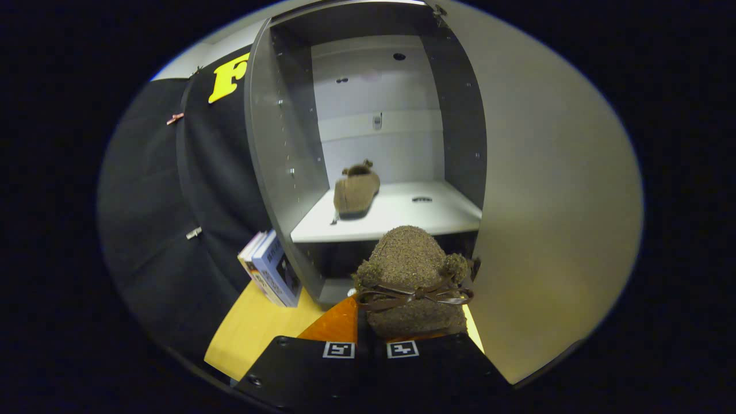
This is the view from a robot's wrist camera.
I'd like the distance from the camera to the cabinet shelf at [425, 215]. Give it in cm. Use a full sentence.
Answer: Relative to the camera, the cabinet shelf at [425, 215] sits at a depth of 31.8 centimetres.
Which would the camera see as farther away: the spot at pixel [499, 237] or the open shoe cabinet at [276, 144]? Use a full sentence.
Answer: For the spot at pixel [499, 237] versus the open shoe cabinet at [276, 144], the deeper object is the open shoe cabinet at [276, 144].
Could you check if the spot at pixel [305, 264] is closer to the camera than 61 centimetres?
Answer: Yes.
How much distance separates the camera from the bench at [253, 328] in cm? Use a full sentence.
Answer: The bench at [253, 328] lies at roughly 39.1 centimetres from the camera.
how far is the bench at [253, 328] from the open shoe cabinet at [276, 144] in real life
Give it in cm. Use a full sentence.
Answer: Between the open shoe cabinet at [276, 144] and the bench at [253, 328], the distance is 59.2 centimetres.
